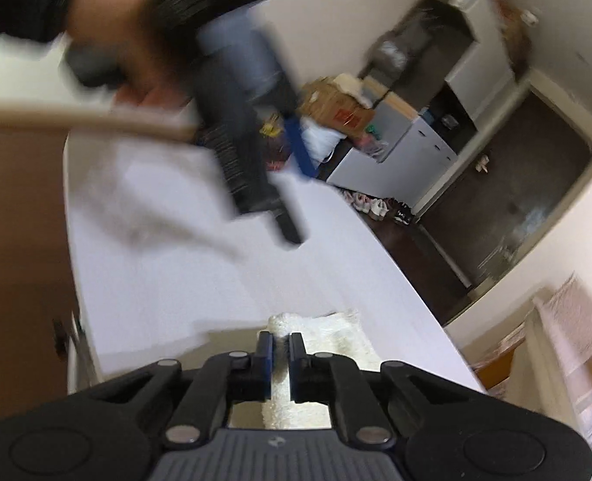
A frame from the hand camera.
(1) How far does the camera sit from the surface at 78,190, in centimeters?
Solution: Approx. 18.6 centimeters
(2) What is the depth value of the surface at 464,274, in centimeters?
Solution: Approx. 296.4 centimeters
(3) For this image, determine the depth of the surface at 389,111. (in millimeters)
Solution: Approx. 2265 millimeters
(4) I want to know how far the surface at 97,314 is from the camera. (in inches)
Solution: Approx. 5.4 inches
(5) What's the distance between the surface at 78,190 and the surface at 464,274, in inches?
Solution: Approx. 132.6 inches
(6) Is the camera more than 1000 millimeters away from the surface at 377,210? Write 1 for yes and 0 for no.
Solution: 1
